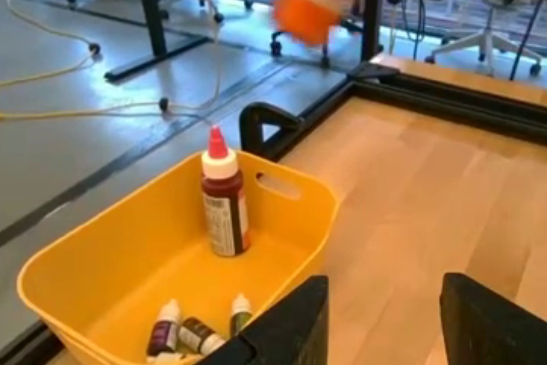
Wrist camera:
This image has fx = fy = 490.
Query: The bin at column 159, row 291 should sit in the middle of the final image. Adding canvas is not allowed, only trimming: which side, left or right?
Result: right
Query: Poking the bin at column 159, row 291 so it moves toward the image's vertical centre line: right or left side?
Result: left
